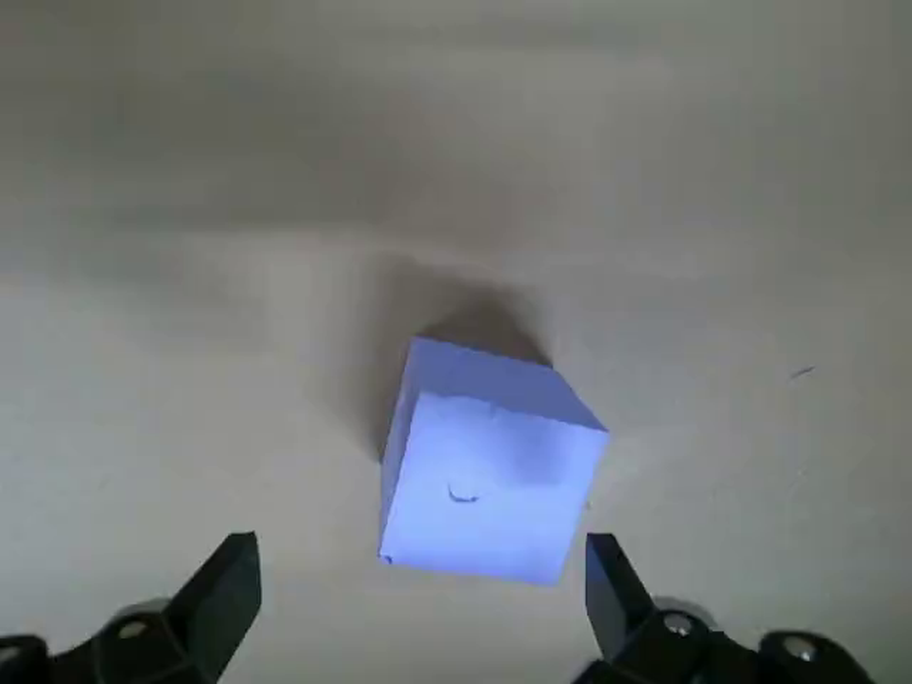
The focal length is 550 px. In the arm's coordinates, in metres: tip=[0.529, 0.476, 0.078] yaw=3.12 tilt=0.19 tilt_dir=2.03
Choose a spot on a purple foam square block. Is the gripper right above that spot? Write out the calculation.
Purple foam square block: pixel (495, 448)
Spot straight below the gripper: (426, 510)
Gap right in the image ~ 0.022 m
Gap up in the image ~ 0.019 m
Image right, in the arm's axes = (cos(yaw), sin(yaw)) = (cos(3.12), sin(3.12)) = (-1.000, 0.022)
Image up, in the arm's axes = (-sin(yaw), cos(yaw)) = (-0.022, -1.000)
Move = gap right * image right + gap up * image up = 0.022 * (-1.000, 0.022) + 0.019 * (-0.022, -1.000) = (-0.022, -0.019) m
New position = tip + move = (0.529, 0.476) + (-0.022, -0.019) = (0.507, 0.457) m
Distance to move = sqrt((-0.022)**2 + (-0.019)**2) = 0.029 m
Lined up (within 0.02 m)? 0.029 >= 0.02, so no
